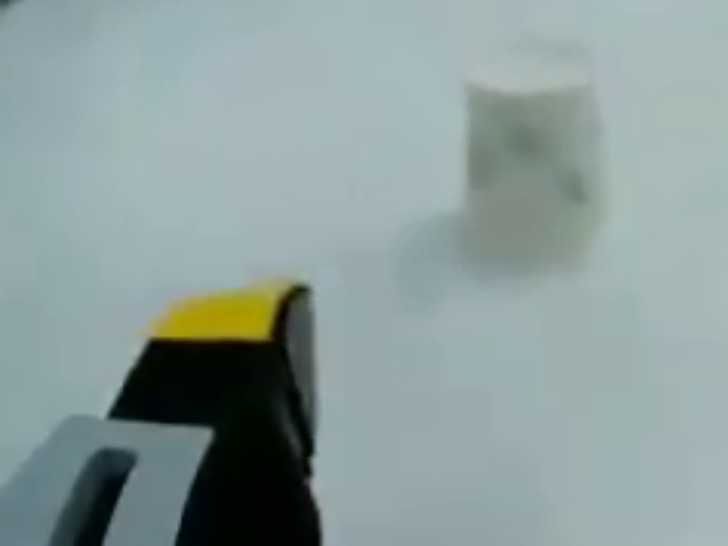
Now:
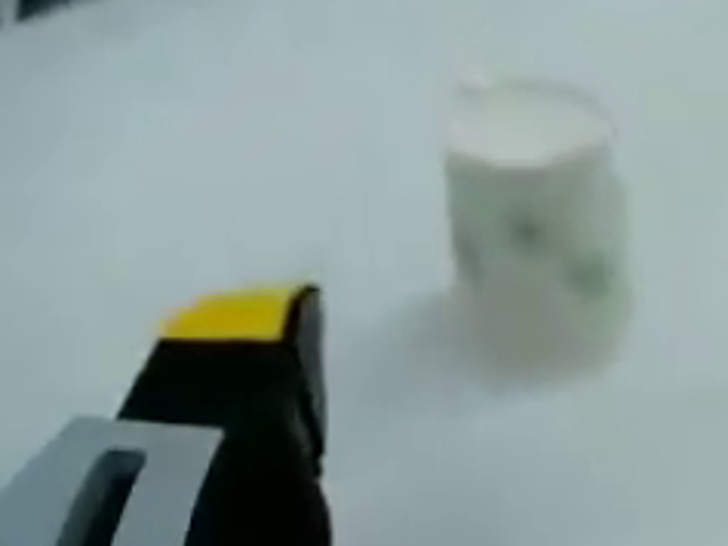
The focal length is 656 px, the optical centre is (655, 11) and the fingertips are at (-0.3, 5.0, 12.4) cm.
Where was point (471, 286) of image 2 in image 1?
[483, 215]
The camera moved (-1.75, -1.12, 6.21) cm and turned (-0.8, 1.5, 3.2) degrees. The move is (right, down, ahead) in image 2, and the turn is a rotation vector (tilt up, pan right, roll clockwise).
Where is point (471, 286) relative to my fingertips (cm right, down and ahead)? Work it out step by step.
Match in image 1: (483, 215)
Lens distortion: too large to triangulate
Depth by eye ~ 19.0 cm
Right of the camera ~ -5.9 cm
Down from the camera ~ 8.8 cm
From the fingertips = (right, down, depth) - fingertips = (-5.9, 8.8, 19.0) - (-0.3, 5.0, 12.4) = (-5.6, 3.8, 6.6) cm
Between the fingers? no
